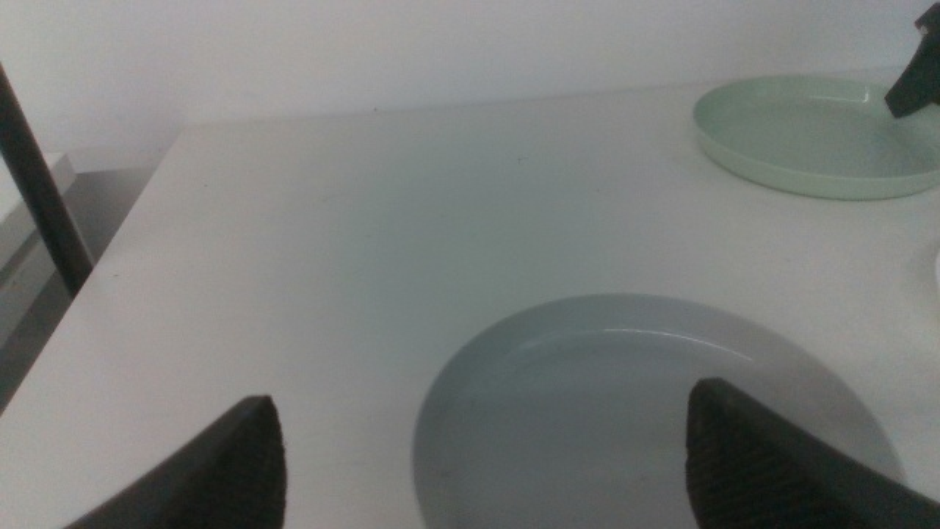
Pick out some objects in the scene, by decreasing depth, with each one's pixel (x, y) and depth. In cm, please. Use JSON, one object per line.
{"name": "light green plate", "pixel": [802, 135], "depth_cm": 52.3}
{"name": "gray plate", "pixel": [566, 413], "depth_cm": 29.8}

